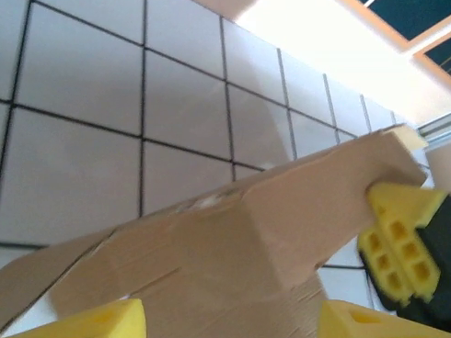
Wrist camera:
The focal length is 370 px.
> What's the approach-axis offset to the paper box @ (237, 264) from the fingertips? No need to be exact.
Estimated 6 cm.
